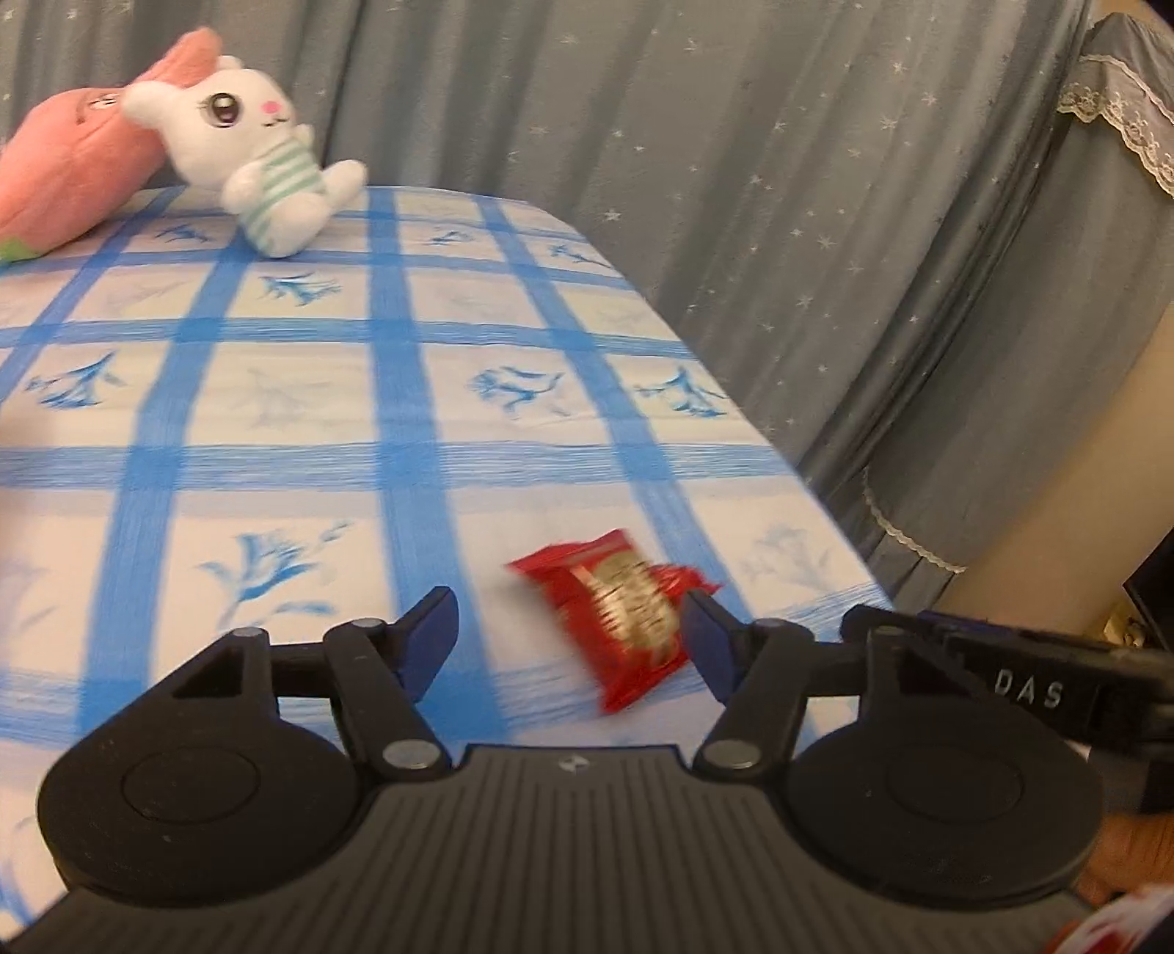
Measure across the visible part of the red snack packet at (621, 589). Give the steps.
True span ~ 5.5 cm
Edge pixels: (589, 541), (674, 670)
Span in the image = sqrt((674 - 589)**2 + (670 - 541)**2) = 154 px
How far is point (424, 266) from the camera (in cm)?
38.4
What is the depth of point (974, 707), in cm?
5.8
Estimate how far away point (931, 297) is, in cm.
93.7
